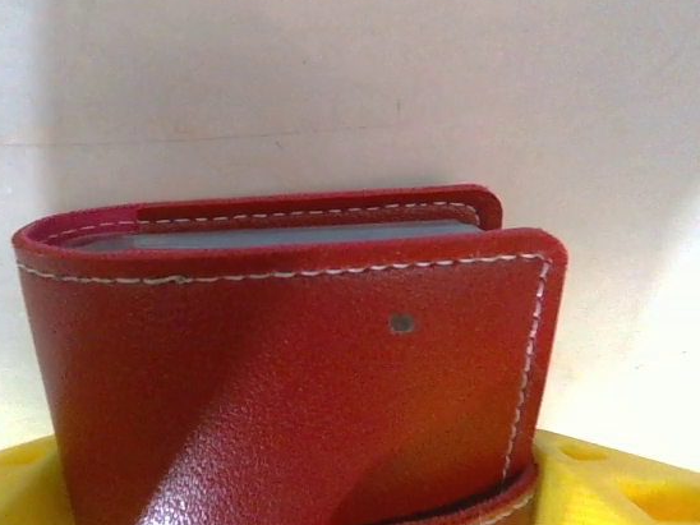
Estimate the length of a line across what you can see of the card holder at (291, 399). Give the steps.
True span: about 7.0 cm
Edges: (44, 380), (544, 380)
Span in the image = 544 - 44 = 500 px
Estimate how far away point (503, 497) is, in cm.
7.4
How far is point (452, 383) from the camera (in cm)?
6.7
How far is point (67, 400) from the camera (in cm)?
6.6
